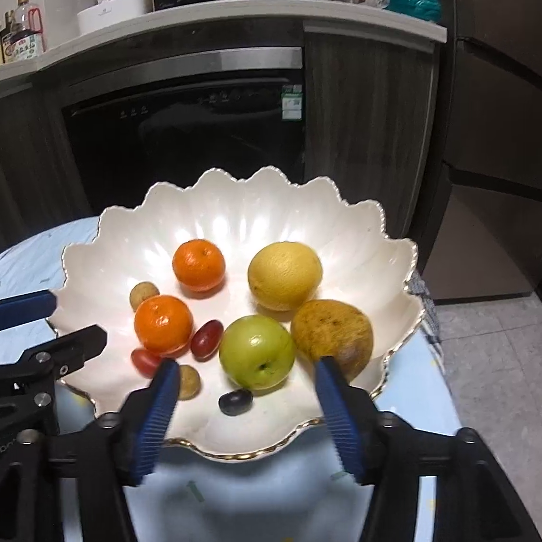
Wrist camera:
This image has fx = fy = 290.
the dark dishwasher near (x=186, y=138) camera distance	62.2 centimetres
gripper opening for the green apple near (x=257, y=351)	4.7 centimetres
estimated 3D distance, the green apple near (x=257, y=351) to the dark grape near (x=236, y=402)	3.6 centimetres
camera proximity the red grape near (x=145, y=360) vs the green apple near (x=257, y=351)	the green apple
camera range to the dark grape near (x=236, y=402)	17.0 centimetres
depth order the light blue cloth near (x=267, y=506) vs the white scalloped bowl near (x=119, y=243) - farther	the white scalloped bowl
